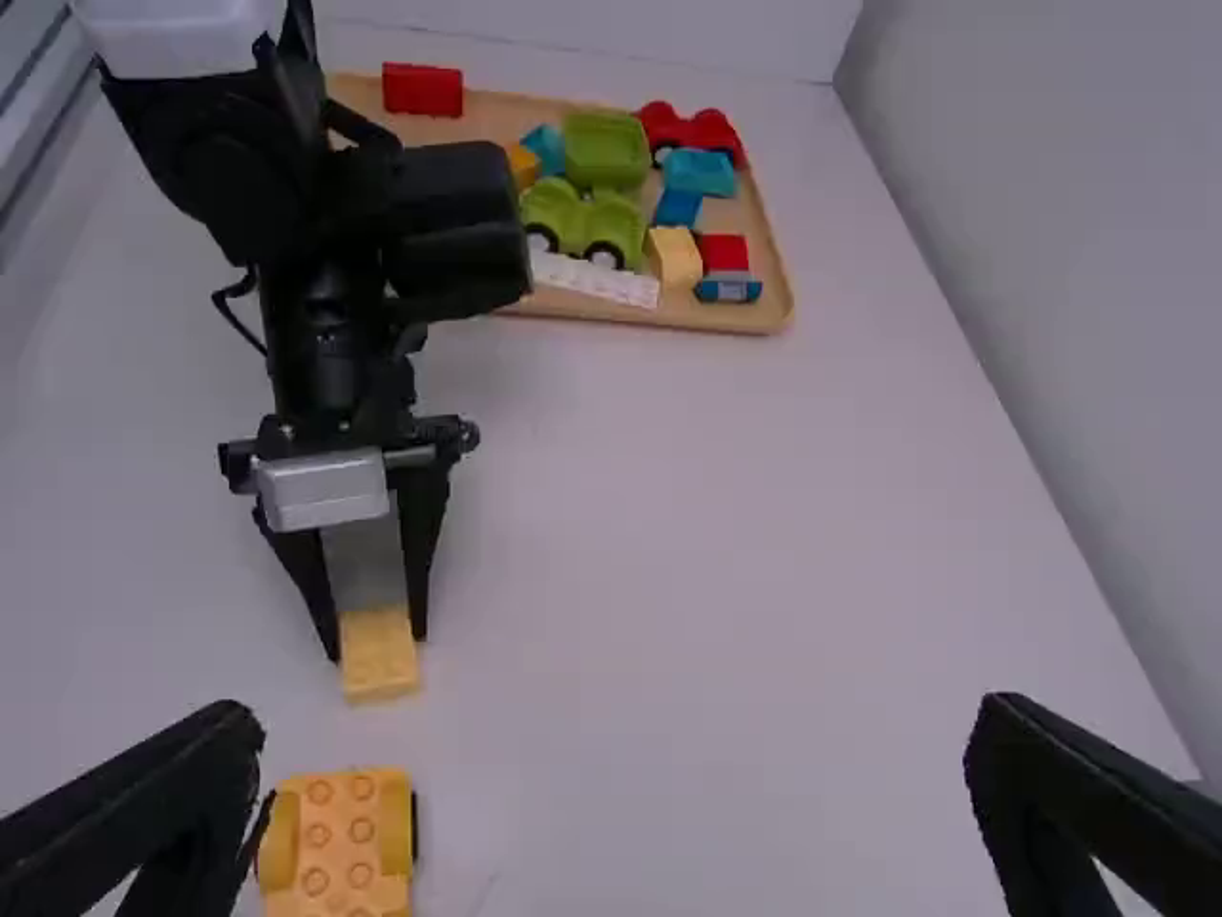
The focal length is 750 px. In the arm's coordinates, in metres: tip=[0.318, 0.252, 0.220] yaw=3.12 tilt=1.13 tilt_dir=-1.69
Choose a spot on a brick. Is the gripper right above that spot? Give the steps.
Brick: pixel (379, 656)
Spot straight below the gripper: below the picture
Offset right in the picture ≈ -0.062 m
Offset up in the picture ≈ 0.111 m
Picture right, in the arm's axes = (cos(yaw), sin(yaw)) = (cos(3.12), sin(3.12)) = (-1.000, 0.022)
Picture up, in the arm's axes = (-sin(yaw), cos(yaw)) = (-0.022, -1.000)
Move = offset right × picture right + offset up × picture up = -0.062 × (-1.000, 0.022) + 0.111 × (-0.022, -1.000) = (0.060, -0.112) m
New position = tip + move = (0.318, 0.252) + (0.060, -0.112) = (0.378, 0.140) m
Length of the move = √(0.060² + (-0.112)²) = 0.127 m
Lined up (within 0.02 m)? 0.127 ≥ 0.02, so no
